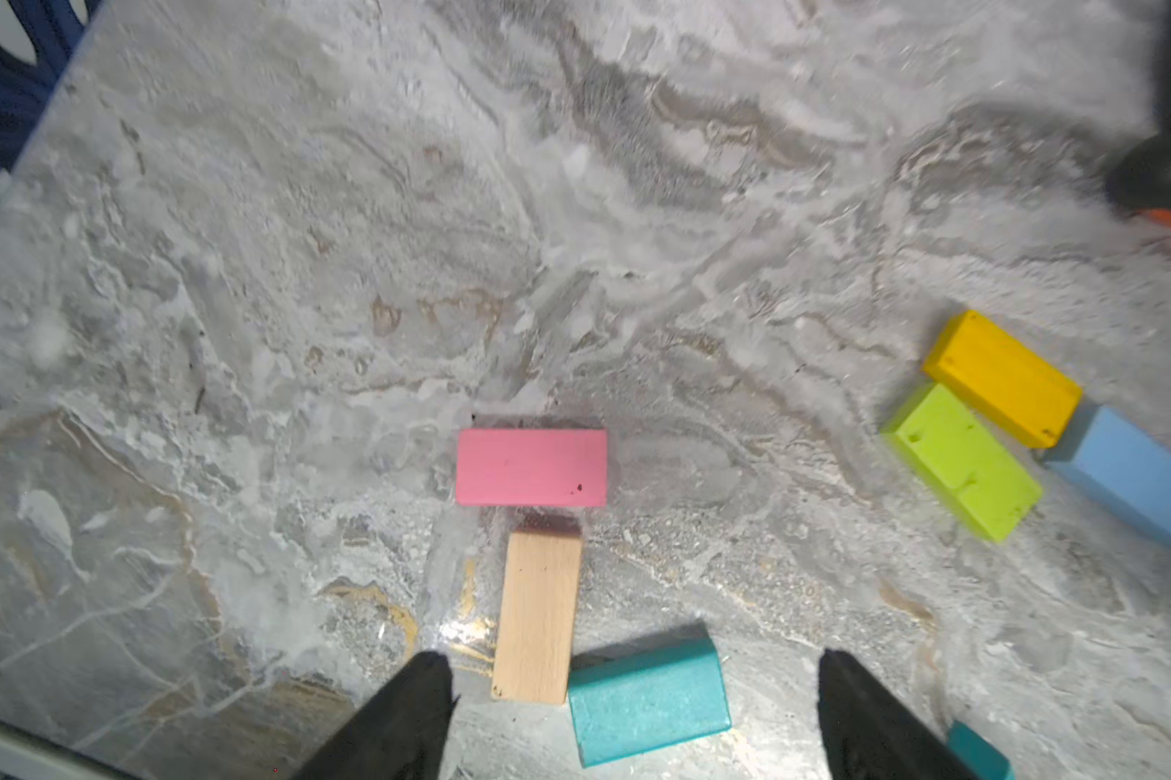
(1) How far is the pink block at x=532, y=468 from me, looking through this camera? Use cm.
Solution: 19.9 centimetres
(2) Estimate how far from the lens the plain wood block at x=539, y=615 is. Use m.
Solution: 0.193 metres
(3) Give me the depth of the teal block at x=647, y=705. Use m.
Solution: 0.194 metres
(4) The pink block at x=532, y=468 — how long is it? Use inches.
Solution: 2.4 inches
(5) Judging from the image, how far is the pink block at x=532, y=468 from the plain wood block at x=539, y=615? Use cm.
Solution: 5.5 centimetres
